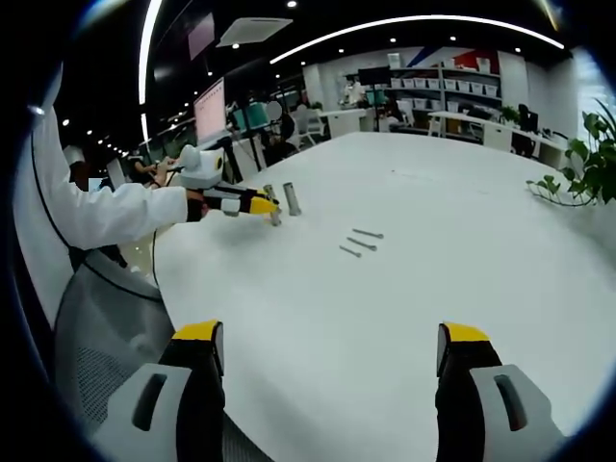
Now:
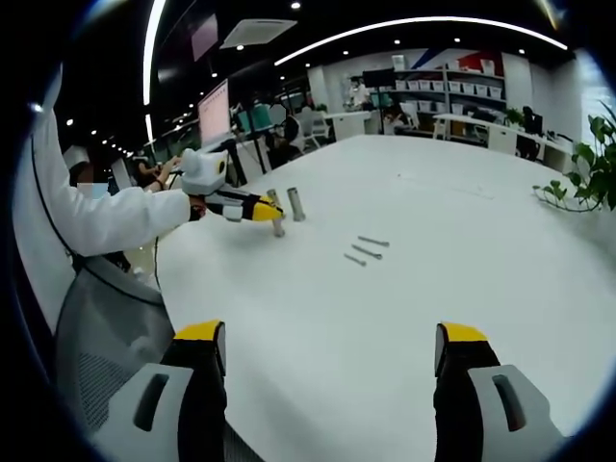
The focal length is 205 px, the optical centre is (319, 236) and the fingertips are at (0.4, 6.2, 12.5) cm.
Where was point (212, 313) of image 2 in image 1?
[210, 307]
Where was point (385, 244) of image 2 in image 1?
[379, 236]
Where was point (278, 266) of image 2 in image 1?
[275, 259]
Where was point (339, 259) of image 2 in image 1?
[335, 253]
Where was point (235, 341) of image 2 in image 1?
[233, 341]
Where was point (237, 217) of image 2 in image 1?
[234, 210]
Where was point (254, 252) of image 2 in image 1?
[251, 246]
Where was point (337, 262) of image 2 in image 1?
[333, 256]
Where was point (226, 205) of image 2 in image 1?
[224, 198]
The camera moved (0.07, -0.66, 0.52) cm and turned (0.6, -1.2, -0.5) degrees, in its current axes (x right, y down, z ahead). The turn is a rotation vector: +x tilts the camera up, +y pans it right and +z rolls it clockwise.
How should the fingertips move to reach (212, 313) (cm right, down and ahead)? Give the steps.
Same point in image 1: (210, 307)
Lens distortion: too large to triangulate
Depth by eye ≈ 24.5 cm
Right of the camera ≈ -15.1 cm
Down from the camera ≈ 10.8 cm
Offset = (right, down, depth) − fingertips = (-15.1, 10.8, 24.5) − (0.4, 6.2, 12.5) = (-15.5, 4.6, 12.0) cm
Would closing now pinch that exact spot? no
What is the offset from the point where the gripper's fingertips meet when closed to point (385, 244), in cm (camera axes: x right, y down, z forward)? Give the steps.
Same point in image 1: (379, 236)
Lens distortion: small
Corrected for the turn = (379, 236) rotated by (-0.6, 1.2, 0.5) degrees = (384, 239)
Disparity in y = 239 − 244 = -5 px, too small to triangulate
Depth by eye ≈ 29.5 cm
Right of the camera ≈ 9.8 cm
Down from the camera ≈ 1.3 cm
Offset = (right, down, depth) − fingertips = (9.8, 1.3, 29.5) − (0.4, 6.2, 12.5) = (9.4, -4.9, 17.0) cm
Would closing now pinch that exact spot? no
